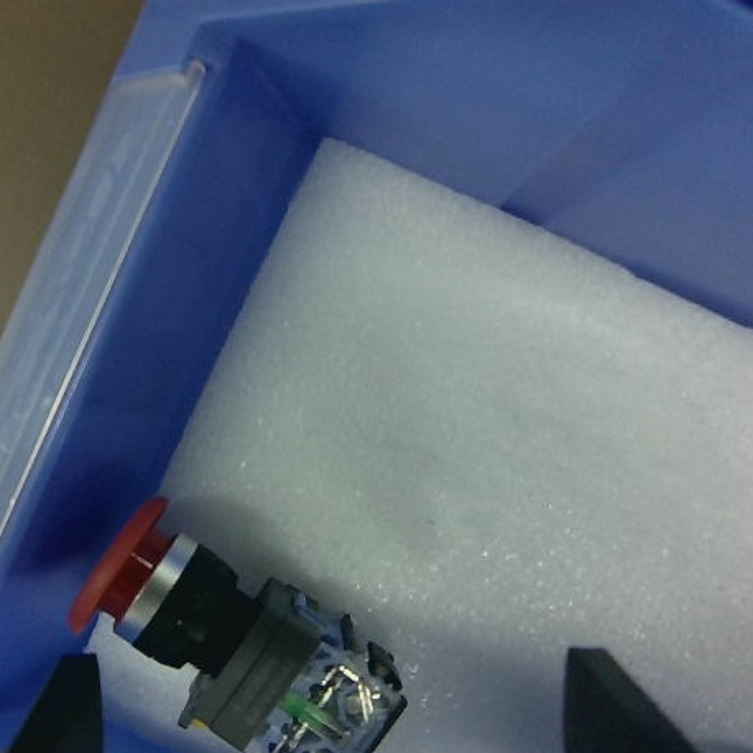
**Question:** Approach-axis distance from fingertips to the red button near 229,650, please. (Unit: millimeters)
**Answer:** Approx. 23 mm.

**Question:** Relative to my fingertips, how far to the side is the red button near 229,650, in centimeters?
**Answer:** Something like 2.2 cm left.

